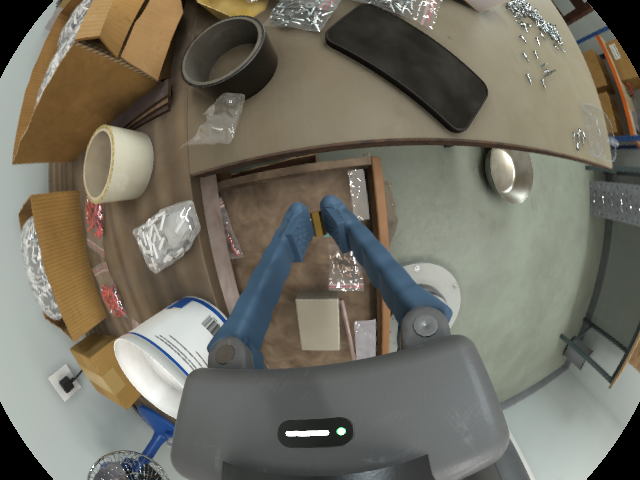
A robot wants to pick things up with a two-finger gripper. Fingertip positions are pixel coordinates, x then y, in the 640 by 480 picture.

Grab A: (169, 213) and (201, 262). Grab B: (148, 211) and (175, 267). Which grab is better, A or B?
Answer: B

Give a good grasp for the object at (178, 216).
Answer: [[156, 205], [181, 265]]

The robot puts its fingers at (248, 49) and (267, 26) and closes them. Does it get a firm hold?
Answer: Yes

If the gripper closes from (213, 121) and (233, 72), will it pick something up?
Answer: Yes

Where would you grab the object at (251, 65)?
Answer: [[217, 110], [282, 41]]

